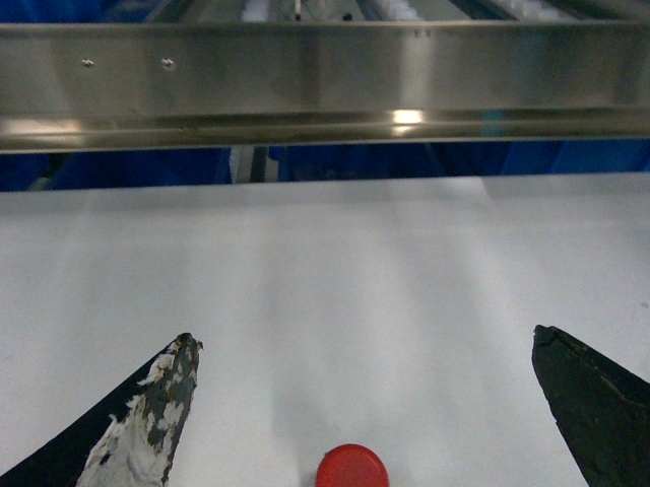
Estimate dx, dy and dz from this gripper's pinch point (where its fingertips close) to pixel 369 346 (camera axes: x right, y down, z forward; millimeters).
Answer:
(20, 53, 230)

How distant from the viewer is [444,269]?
1.259ft

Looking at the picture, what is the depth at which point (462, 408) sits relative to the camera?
0.301 metres

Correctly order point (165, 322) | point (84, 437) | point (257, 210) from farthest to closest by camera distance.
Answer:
point (257, 210)
point (165, 322)
point (84, 437)

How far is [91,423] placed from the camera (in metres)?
0.068

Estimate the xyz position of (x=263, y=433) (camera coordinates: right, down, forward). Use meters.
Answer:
(-0.049, 0.127, 0.285)

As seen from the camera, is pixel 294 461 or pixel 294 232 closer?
pixel 294 461

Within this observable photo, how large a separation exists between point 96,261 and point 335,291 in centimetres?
22.4

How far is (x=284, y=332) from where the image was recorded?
336 millimetres

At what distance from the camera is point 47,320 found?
0.340 meters

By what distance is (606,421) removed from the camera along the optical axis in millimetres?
79

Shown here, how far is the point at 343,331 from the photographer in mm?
338

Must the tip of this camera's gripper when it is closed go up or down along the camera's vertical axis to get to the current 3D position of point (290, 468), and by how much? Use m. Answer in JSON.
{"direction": "down", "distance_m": 0.122}

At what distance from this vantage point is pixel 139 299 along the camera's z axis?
1.159 feet

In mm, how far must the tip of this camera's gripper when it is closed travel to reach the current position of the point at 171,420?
47

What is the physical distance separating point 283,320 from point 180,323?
8.6cm

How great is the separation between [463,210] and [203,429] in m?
0.319

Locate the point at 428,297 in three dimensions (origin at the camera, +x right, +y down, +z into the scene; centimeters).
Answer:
(8.3, 4.0, 36.3)

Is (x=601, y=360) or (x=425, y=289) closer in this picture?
(x=601, y=360)

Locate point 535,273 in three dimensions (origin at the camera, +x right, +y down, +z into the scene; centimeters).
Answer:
(19.0, 1.9, 38.4)

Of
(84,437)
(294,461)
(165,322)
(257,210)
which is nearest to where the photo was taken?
(84,437)

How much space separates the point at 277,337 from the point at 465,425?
0.157m

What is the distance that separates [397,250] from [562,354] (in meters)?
0.305

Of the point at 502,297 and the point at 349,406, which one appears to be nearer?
the point at 349,406

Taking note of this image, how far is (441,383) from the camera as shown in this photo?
313mm

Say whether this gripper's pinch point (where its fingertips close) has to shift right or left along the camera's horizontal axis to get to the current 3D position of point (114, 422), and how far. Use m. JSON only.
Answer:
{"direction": "left", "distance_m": 0.046}

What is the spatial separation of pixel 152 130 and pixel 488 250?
0.326 metres
